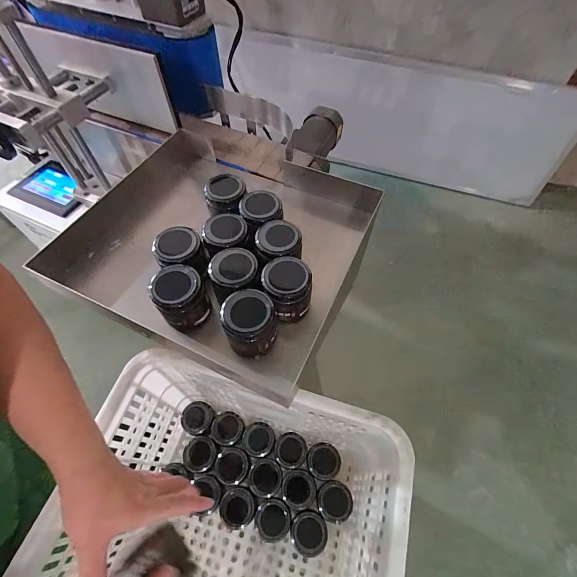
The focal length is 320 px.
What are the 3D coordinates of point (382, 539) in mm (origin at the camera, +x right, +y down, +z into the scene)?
(118, 314, 396)

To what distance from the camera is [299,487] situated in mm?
710

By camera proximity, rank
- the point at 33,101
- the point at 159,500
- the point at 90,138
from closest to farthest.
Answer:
the point at 159,500, the point at 33,101, the point at 90,138

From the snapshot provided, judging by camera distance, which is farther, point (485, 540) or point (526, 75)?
point (526, 75)

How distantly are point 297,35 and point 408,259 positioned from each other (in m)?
1.00

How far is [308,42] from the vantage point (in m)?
1.26

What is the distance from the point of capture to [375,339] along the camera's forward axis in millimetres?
1103

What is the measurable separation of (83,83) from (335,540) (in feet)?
3.29

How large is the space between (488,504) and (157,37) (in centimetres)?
136.3

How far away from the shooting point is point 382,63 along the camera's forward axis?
45.75 inches

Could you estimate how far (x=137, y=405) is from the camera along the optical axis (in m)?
0.49

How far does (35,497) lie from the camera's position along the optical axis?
1.618 feet

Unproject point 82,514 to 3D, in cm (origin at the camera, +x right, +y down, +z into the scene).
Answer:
(-19.1, 21.0, 29.4)

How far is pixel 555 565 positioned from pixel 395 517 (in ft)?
2.64

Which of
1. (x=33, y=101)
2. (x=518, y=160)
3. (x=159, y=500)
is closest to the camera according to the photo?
(x=159, y=500)

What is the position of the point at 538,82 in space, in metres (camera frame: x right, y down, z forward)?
(0.878, -0.723, 1.113)

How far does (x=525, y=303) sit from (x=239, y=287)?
1.25 metres

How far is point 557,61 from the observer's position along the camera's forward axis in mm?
1026

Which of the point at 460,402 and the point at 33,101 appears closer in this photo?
the point at 33,101

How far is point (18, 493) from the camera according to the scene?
47.2 cm

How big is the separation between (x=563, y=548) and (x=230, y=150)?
1.27m

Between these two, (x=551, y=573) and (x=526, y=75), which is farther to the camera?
(x=526, y=75)

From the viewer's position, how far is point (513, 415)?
94.0cm
